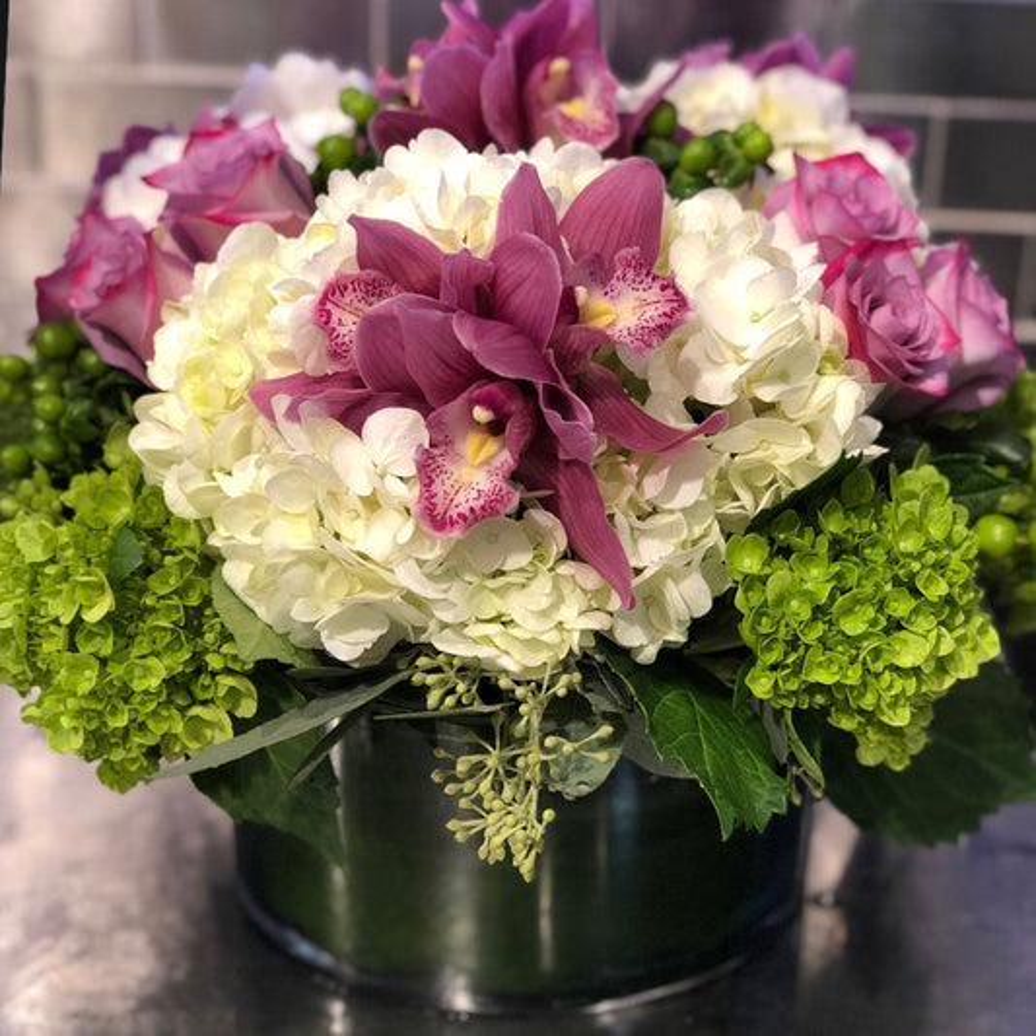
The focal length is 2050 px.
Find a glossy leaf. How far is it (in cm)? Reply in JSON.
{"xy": [706, 737], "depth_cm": 52.6}
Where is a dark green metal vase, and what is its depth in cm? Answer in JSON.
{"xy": [498, 924], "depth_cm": 58.7}
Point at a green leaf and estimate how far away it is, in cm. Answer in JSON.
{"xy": [286, 725], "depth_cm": 53.8}
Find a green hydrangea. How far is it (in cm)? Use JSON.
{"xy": [863, 609], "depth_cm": 52.2}
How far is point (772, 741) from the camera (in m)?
0.55
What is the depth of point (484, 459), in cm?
50.5
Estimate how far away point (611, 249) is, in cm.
52.6
